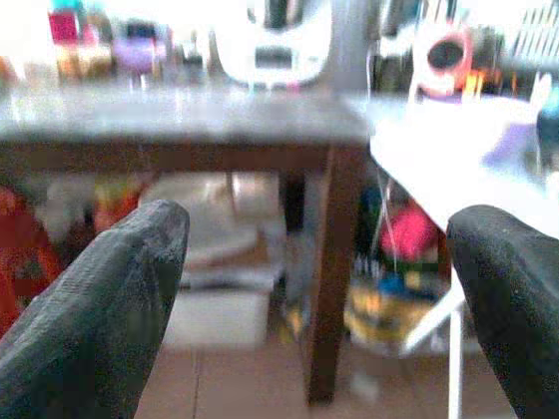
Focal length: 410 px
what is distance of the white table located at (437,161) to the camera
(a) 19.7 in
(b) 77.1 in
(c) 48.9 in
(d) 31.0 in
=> (a)
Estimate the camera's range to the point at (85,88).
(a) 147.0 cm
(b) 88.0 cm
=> (b)
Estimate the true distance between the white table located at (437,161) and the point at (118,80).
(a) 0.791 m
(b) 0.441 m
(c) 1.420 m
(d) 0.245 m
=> (a)
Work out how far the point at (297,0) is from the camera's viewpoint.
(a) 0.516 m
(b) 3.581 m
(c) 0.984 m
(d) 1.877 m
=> (c)
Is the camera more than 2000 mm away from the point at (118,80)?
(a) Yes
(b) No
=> (b)
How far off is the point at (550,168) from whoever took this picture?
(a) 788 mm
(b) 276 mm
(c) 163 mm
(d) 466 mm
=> (d)
